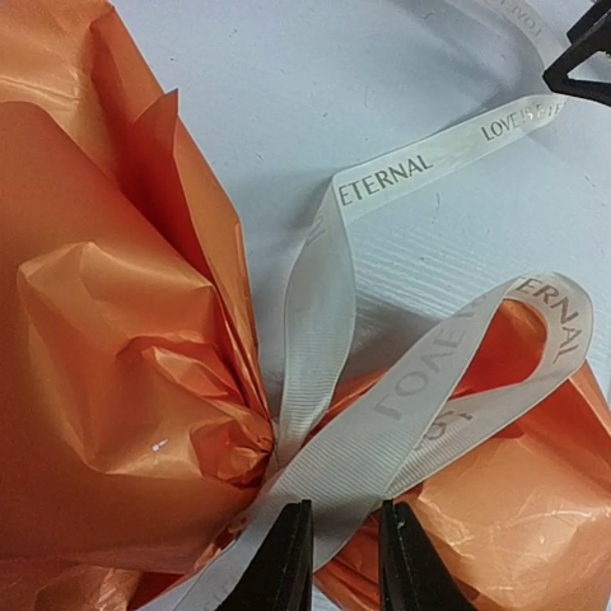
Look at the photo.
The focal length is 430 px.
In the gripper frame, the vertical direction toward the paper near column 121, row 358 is up.
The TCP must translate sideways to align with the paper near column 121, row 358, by 5 cm left.
